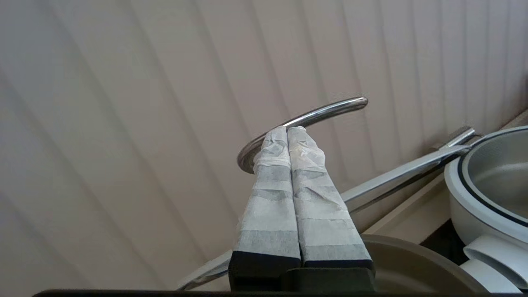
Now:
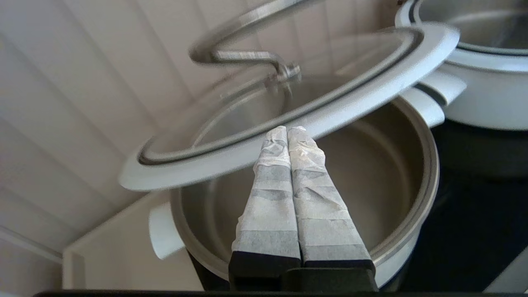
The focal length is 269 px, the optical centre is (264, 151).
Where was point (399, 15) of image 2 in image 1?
[448, 170]
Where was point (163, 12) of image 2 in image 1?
[238, 186]
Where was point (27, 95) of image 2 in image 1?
[117, 265]
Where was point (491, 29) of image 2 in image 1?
out of view
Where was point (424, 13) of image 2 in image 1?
[471, 169]
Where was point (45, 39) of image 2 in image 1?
[143, 220]
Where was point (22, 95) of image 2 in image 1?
[114, 265]
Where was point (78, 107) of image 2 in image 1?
[155, 270]
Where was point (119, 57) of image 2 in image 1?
[197, 224]
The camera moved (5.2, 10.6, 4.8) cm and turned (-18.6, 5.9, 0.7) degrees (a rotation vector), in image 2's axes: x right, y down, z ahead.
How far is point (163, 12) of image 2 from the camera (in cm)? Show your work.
In image 1: (238, 186)
Lens distortion: small
Corrected for the turn = (238, 186) rotated by (18.6, -5.9, -0.7) degrees = (209, 98)
Shift in y = 98 - 12 = 86 px
Pixels from centre = 98 - 151 = -53 px
Depth = (focal length * move down - pixels from centre * move ahead) / shift = (269 * 10.6 - (-53) * 4.8) / 86 = (2851.4 - (-254.4)) / 86 = 3105.8 / 86 = 36.1 cm
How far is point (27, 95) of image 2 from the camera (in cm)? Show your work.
In image 1: (117, 265)
Lens distortion: small
Corrected for the turn = (117, 265) rotated by (18.6, -5.9, -0.7) degrees = (94, 177)
Shift in y = 177 - 95 = 82 px
Pixels from centre = 177 - 151 = 26 px
Depth = (focal length * move down - pixels from centre * move ahead) / shift = (269 * 10.6 - 26 * 4.8) / 82 = (2851.4 - 124.8) / 82 = 2726.6 / 82 = 33.3 cm
